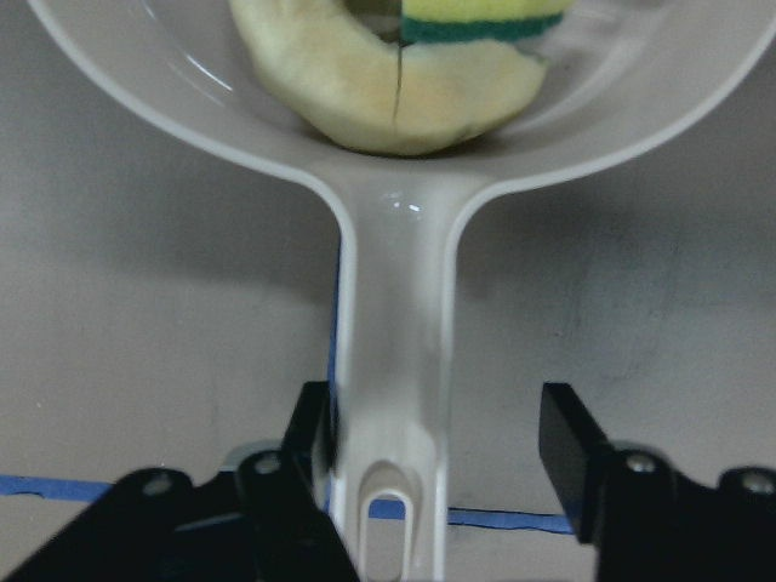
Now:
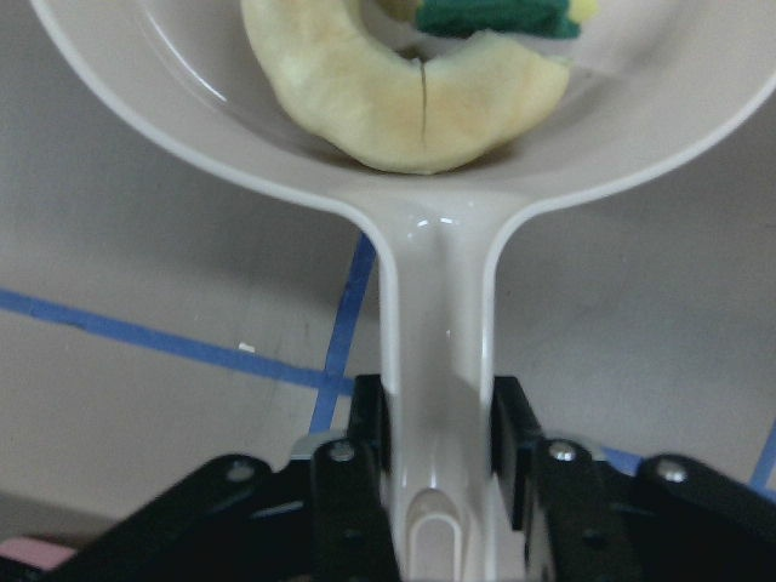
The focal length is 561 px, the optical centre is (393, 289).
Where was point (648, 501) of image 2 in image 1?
on the gripper
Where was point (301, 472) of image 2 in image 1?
on the gripper
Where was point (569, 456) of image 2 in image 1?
on the gripper
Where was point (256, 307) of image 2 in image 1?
hidden
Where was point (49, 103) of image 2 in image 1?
out of view
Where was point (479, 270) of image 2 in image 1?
moved
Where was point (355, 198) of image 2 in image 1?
moved
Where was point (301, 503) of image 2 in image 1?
on the gripper
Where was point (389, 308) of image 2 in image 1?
moved
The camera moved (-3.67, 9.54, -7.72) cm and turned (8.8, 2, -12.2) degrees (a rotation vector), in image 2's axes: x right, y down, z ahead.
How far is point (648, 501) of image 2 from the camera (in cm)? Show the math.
Same point in image 1: it moves with the camera, so can't triangulate
Depth ≈ 10.1 cm
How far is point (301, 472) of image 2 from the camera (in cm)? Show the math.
Same point in image 1: it moves with the camera, so can't triangulate
Depth ≈ 10.6 cm
